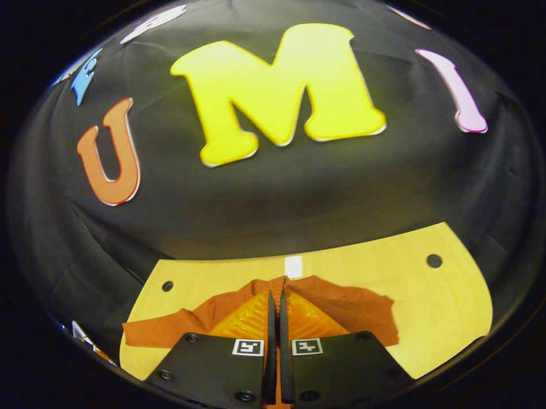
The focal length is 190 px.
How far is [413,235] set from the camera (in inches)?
18.19

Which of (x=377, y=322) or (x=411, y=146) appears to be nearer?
(x=377, y=322)

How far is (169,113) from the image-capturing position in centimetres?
30.2

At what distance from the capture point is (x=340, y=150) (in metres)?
0.329

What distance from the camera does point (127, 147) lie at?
0.330 m

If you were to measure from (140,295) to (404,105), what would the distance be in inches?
41.64

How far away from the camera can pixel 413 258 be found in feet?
1.281

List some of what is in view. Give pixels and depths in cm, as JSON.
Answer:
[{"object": "garment", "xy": [350, 307], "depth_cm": 32.9}]

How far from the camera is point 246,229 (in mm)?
474

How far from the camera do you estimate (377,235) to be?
48.6 centimetres

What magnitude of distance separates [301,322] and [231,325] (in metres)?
0.041

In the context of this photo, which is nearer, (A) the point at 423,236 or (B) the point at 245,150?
(B) the point at 245,150

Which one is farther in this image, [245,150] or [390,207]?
[390,207]

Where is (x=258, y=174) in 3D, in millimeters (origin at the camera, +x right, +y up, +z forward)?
(-30, 71, 371)

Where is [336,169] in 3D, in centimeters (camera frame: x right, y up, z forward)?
(13.1, 8.2, 35.4)

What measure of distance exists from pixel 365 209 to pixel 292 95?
0.342m

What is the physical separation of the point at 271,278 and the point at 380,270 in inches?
12.25

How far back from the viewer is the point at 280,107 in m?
0.291
